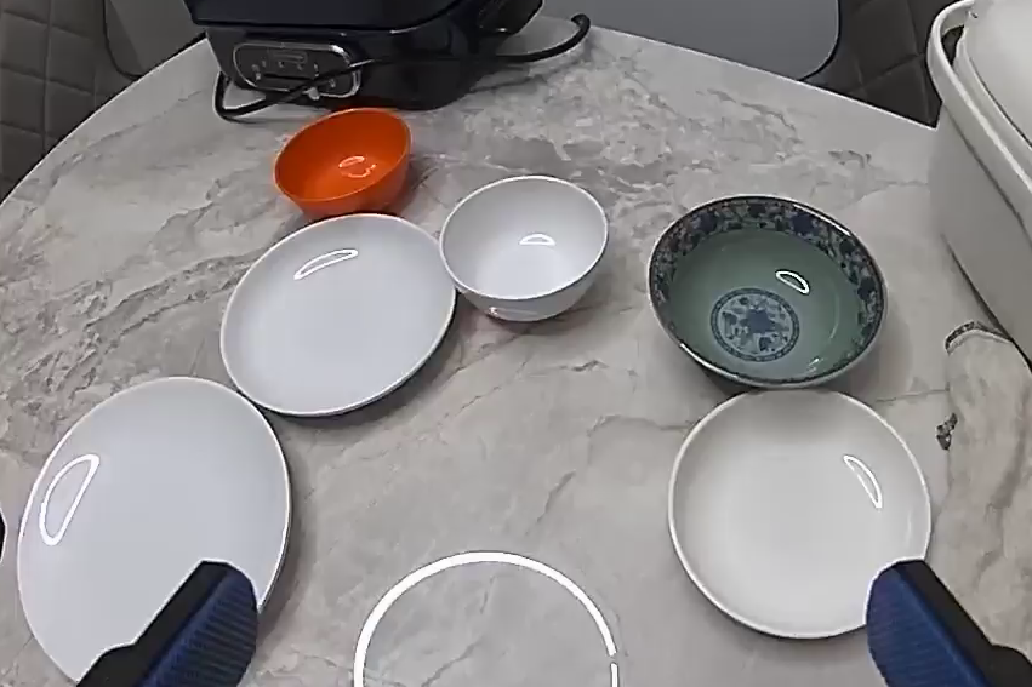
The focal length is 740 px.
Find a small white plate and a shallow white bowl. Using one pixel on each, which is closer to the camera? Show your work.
Small white plate: at (796, 490), depth ≈ 40.5 cm
Shallow white bowl: at (526, 244), depth ≈ 52.6 cm
Comparison: 40.5 < 52.6
Answer: small white plate
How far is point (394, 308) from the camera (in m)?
0.51
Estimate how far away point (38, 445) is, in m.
0.47
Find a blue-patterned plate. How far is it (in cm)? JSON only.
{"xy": [769, 293], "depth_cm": 47.7}
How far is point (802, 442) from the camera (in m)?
0.42
